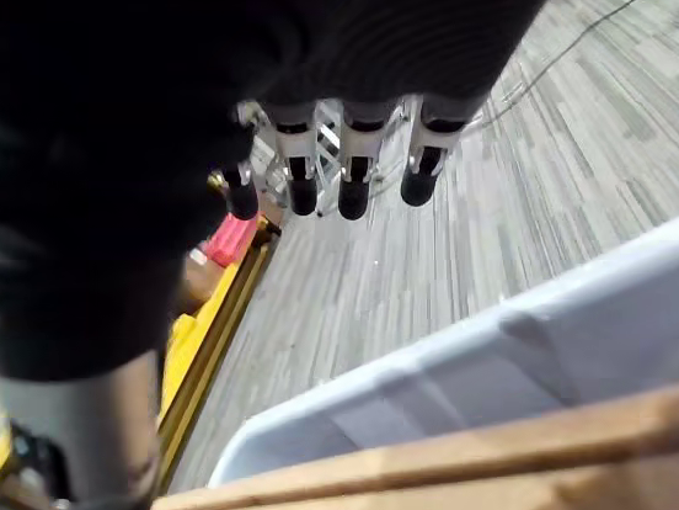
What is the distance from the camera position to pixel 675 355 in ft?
0.524

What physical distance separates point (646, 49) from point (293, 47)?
1171 millimetres

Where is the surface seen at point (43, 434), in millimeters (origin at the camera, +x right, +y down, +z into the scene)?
(-48, 29, 59)

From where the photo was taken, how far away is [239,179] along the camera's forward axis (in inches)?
7.21

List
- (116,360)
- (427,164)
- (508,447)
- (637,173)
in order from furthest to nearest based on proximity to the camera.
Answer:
(637,173), (427,164), (508,447), (116,360)

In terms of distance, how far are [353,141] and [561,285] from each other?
0.353 ft

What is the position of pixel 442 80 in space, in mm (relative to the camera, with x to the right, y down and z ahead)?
(23, -40, 92)

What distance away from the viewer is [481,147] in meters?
1.124

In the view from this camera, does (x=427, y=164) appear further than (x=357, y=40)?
Yes

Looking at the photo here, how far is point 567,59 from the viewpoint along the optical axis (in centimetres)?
108.1

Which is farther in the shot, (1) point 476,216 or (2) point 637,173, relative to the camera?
(1) point 476,216

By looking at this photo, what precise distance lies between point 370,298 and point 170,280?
1.030 metres

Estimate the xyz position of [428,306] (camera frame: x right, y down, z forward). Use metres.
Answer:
(0.203, 0.118, 0.912)

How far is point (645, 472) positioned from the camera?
3.45 inches

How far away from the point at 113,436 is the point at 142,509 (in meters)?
0.024

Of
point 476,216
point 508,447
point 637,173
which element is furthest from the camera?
point 476,216

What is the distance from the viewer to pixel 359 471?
13.0 cm

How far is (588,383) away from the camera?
17.8cm

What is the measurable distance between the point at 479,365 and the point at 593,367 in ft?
0.150

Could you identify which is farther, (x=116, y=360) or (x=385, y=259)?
(x=385, y=259)

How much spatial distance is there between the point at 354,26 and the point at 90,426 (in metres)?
0.084

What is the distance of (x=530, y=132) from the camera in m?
1.019

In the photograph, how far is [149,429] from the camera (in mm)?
71
